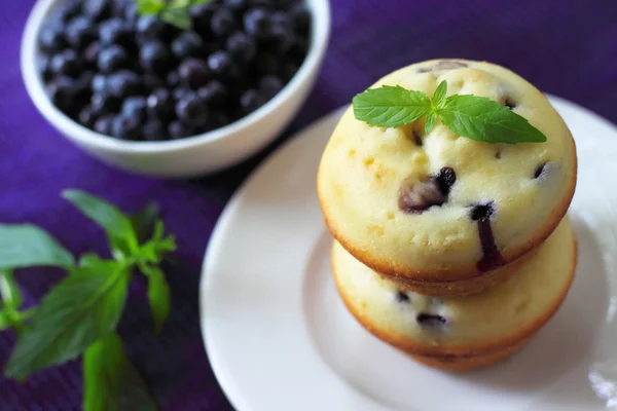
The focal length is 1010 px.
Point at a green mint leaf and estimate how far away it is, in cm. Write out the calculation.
Position in the image: (486, 120)
Edge pixels: (439, 109), (545, 138)
Apparent span = √((545 − 439)² + (138 − 109)²) = 110 px
Real span ≈ 2.9 cm
Distance = focal length × real span ÷ apparent span = 1010 × 2.9 ÷ 110 = 26.6 cm
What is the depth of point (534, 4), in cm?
42.2
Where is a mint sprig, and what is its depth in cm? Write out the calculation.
Position in the image: (446, 111)
Edge pixels: (354, 99), (545, 136)
Apparent span = √((545 − 354)² + (136 − 99)²) = 195 px
Real span ≈ 5.3 cm
Distance = focal length × real span ÷ apparent span = 1010 × 5.3 ÷ 195 = 27.5 cm
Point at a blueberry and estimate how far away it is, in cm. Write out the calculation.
Position in the image: (420, 195)
Edge pixels: (398, 200), (446, 195)
Apparent span = √((446 − 398)² + (200 − 195)²) = 48 px
Real span ≈ 1.3 cm
Distance = focal length × real span ÷ apparent span = 1010 × 1.3 ÷ 48 = 27.4 cm
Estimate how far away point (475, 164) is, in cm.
27.2
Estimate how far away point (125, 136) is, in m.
0.362
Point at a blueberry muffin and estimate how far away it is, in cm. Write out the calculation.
Position in the image: (446, 183)
Edge pixels: (325, 216), (574, 150)
Apparent span = √((574 − 325)² + (216 − 150)²) = 258 px
Real span ≈ 7.0 cm
Distance = focal length × real span ÷ apparent span = 1010 × 7.0 ÷ 258 = 27.4 cm
